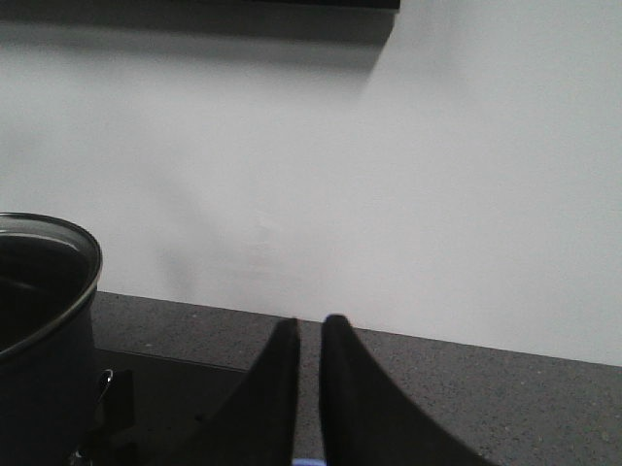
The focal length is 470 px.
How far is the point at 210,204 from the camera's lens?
1.621 feet

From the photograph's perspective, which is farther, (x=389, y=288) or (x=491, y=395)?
(x=389, y=288)

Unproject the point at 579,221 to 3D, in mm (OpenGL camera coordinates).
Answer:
(249, 1, -451)

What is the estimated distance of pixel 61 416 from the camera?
23.4 centimetres

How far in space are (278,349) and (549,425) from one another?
1.283 feet

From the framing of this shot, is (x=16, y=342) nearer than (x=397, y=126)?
Yes

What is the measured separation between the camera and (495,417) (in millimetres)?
402

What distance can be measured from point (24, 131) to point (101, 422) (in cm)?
32.5

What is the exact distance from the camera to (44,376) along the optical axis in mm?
217

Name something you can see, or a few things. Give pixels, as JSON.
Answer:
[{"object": "pot", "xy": [39, 320]}]

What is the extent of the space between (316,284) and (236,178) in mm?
142

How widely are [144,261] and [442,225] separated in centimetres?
32.5

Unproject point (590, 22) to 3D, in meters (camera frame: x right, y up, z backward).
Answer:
(0.227, 0.165, -0.394)

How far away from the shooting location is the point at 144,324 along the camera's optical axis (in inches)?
19.52

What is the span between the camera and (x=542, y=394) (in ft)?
1.418

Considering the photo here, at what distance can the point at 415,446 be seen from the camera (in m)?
0.063

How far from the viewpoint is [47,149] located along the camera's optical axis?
501mm

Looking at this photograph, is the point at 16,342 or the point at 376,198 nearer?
the point at 16,342
